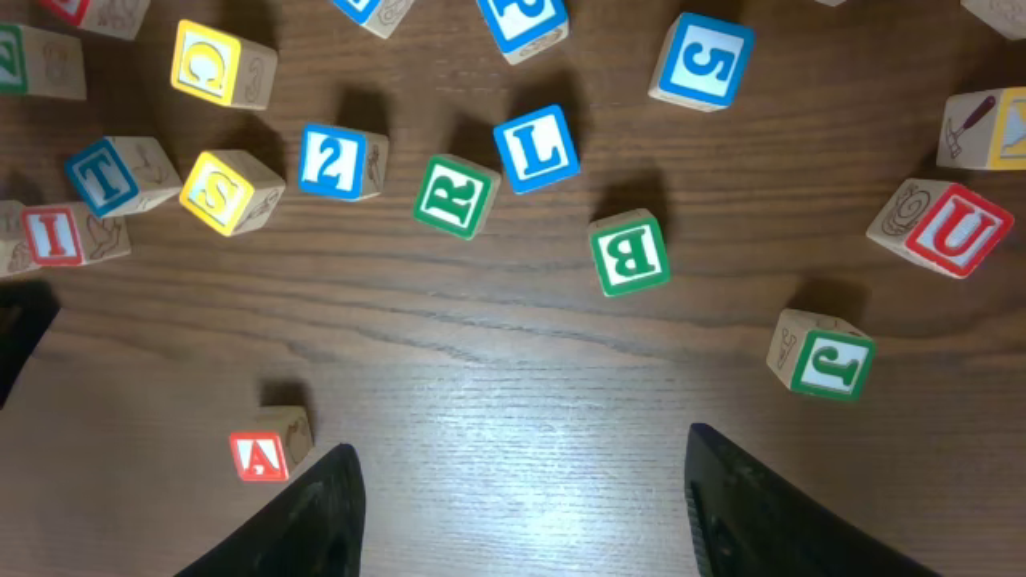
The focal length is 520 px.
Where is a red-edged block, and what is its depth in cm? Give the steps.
Pixel: (964, 226)
Edge pixels: (931, 209), (987, 254)
Size in the image = √((987 - 931)² + (254 - 209)²) = 72 px
Real size ≈ 3.0 cm
Depth = focal length × real size / size in the image = 520 × 3.0 / 72 = 21.7 cm
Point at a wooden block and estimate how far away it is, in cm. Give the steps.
Pixel: (226, 66)
Edge pixels: (211, 101), (233, 36)
Size in the image = √((233 - 211)² + (101 - 36)²) = 69 px
Real size ≈ 3.0 cm
Depth = focal length × real size / size in the image = 520 × 3.0 / 69 = 22.6 cm
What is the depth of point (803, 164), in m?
0.237
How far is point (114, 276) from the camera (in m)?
0.296
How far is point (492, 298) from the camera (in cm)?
27.2
